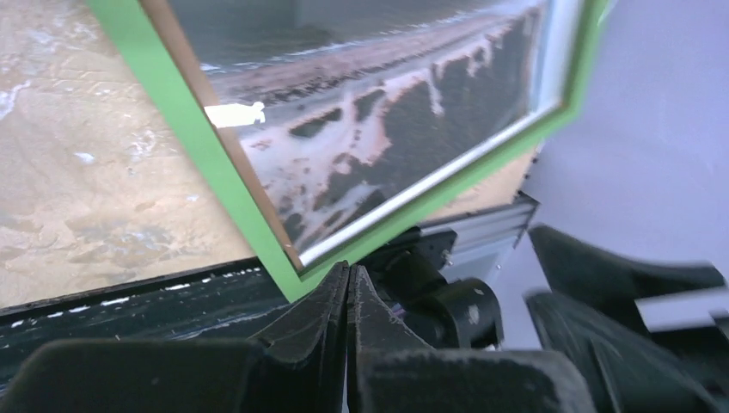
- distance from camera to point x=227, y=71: 23.8cm.
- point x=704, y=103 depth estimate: 43.7cm.
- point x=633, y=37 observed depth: 48.3cm.
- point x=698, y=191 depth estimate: 45.4cm.
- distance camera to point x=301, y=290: 37.5cm.
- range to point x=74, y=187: 22.8cm.
